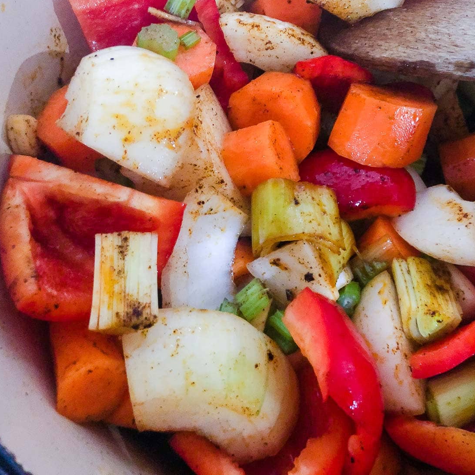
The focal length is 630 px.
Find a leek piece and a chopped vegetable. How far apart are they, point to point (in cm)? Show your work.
Leek piece: at (125, 282), depth ≈ 14.5 cm
Chopped vegetable: at (68, 233), depth ≈ 15.7 cm
Difference in the image plane ≈ 2.1 cm
Depth difference = 15.7 − 14.5 = 1.2 cm
Distance = √(difference in the image plane² + depth difference²) = √(2.1² + 1.2²) = 2.4 cm
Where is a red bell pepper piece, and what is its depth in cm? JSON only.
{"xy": [133, 15], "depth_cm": 18.2}
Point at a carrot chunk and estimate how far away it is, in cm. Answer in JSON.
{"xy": [381, 126], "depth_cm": 18.1}
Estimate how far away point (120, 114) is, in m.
0.154
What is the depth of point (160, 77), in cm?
15.8
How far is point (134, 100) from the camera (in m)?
0.155
